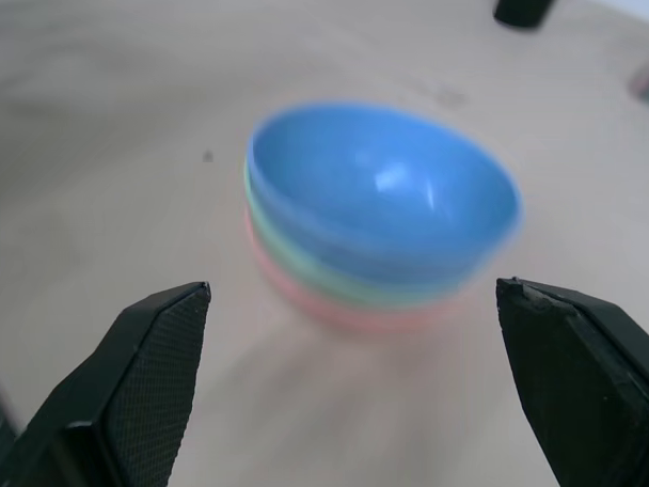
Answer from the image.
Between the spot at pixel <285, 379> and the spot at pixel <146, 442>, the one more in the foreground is the spot at pixel <146, 442>.
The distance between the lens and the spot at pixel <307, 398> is 8.4 inches.
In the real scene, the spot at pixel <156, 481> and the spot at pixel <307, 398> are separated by 5.9 inches, point to point.
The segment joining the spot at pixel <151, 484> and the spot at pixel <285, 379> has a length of 6.1 inches.
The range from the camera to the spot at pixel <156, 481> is 2.7 inches.
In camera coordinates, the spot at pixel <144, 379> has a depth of 2.6 inches.
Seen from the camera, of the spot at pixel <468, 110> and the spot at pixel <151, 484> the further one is the spot at pixel <468, 110>.
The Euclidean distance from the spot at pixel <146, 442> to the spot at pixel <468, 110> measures 16.1 inches.
